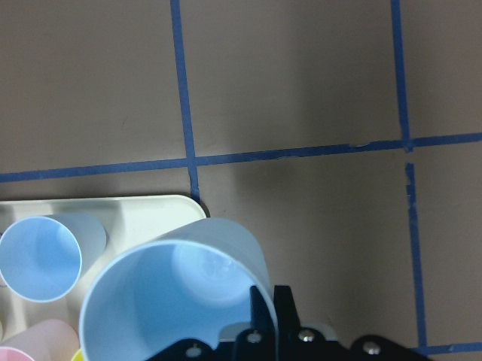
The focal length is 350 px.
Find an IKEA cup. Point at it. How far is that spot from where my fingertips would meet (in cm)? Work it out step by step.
Where the fingertips would meet: pixel (270, 306), depth ≈ 16.0 cm
IKEA cup: pixel (47, 251), depth ≈ 33.8 cm
Forward = object depth - fingertip depth = 33.8 - 16.0 = 17.8 cm
Right of the fingertips ≈ -20.3 cm
Down from the fingertips ≈ 1.2 cm
Straight-line distance = sqrt(forward^2 + right^2 + down^2) = sqrt(17.8^2 + (-20.3)^2 + 1.2^2) = 27.0 cm
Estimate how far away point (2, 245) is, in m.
0.298
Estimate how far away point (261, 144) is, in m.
0.367
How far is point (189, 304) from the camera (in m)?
0.216
